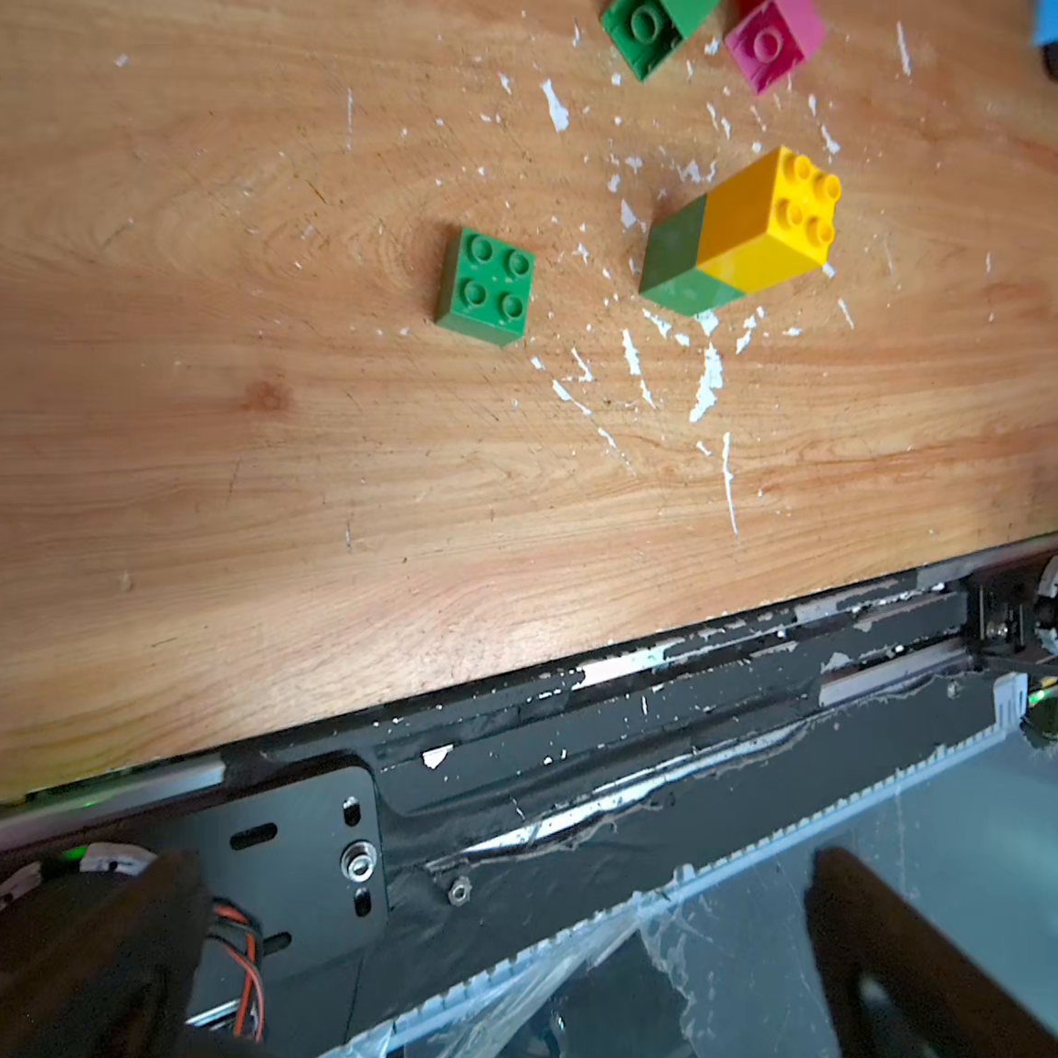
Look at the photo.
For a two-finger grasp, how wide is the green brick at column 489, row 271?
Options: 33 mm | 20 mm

33 mm

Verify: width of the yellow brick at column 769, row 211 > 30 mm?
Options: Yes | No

Yes

